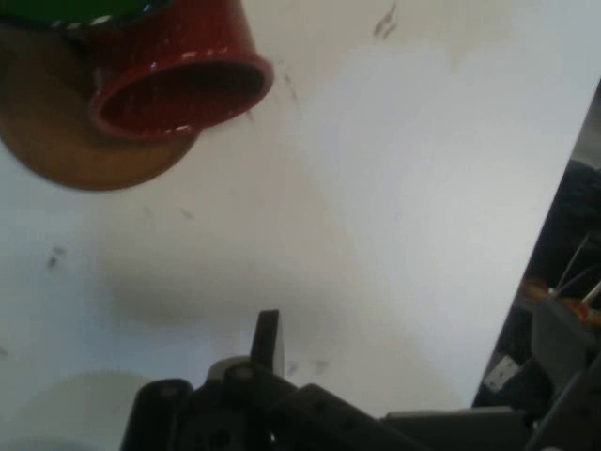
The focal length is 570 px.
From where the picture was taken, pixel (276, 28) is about 0.397 m away.
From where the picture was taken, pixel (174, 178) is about 0.395 m away.
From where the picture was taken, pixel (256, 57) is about 0.281 m away.
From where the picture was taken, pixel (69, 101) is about 0.375 m away.
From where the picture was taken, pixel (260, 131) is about 0.397 m away.
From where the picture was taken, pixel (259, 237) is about 0.398 m away.
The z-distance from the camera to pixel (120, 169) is 0.379 m.
